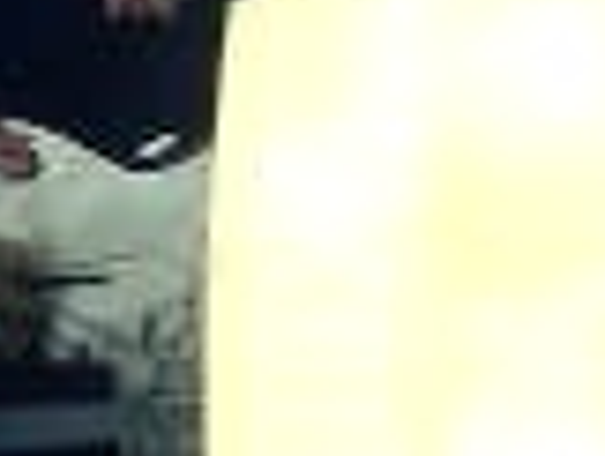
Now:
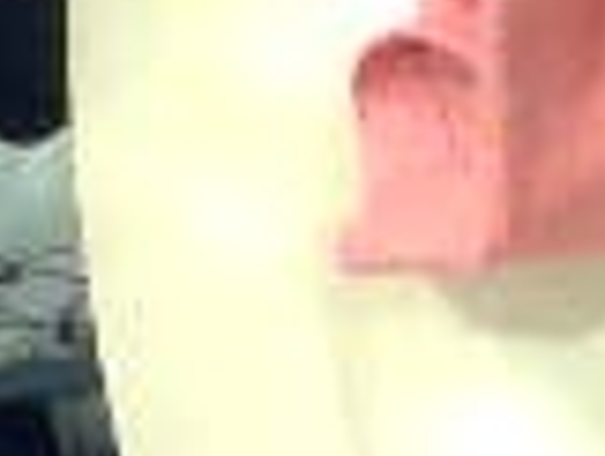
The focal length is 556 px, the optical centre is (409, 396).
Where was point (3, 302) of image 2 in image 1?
[89, 279]
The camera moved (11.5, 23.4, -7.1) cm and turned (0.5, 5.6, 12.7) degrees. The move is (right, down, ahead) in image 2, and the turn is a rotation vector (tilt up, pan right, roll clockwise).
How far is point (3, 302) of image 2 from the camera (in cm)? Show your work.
Same point in image 1: (89, 279)
Lens distortion: too large to triangulate
Depth by eye ≈ 185.4 cm
